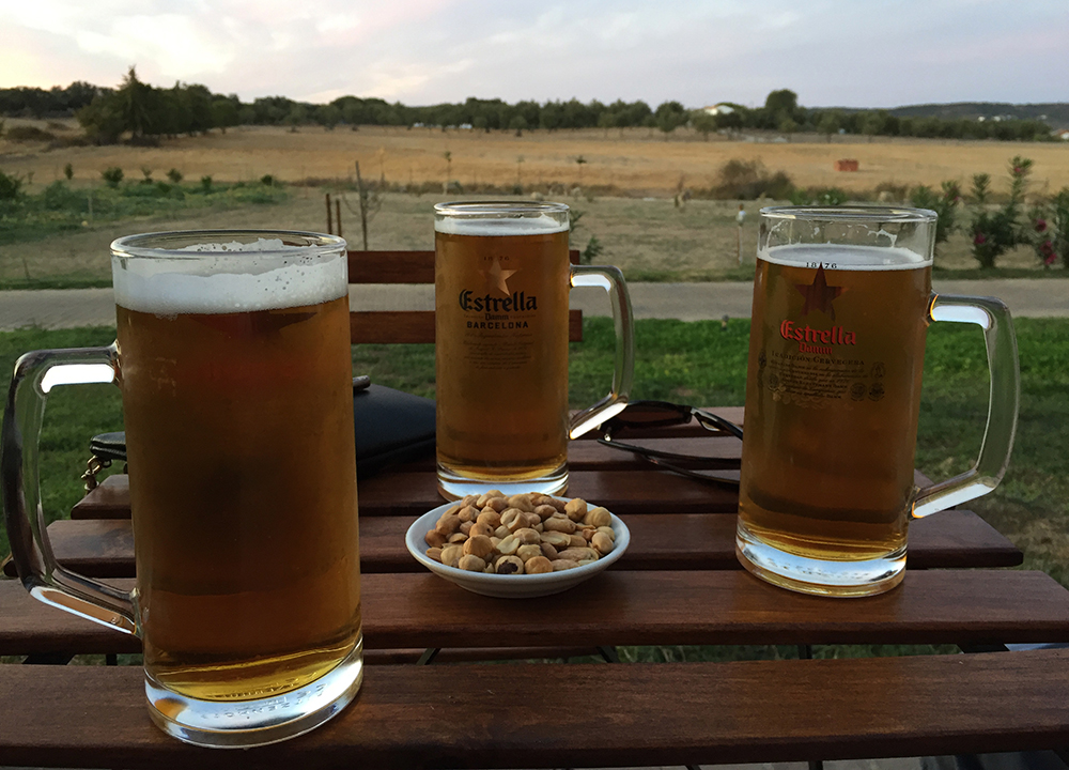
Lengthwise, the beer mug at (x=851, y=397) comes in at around 16.7 centimeters.
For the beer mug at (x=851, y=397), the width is 11.5 centimeters.
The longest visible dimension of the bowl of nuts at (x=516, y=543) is 10.1 centimeters.
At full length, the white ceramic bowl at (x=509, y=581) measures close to 8.9 centimeters.
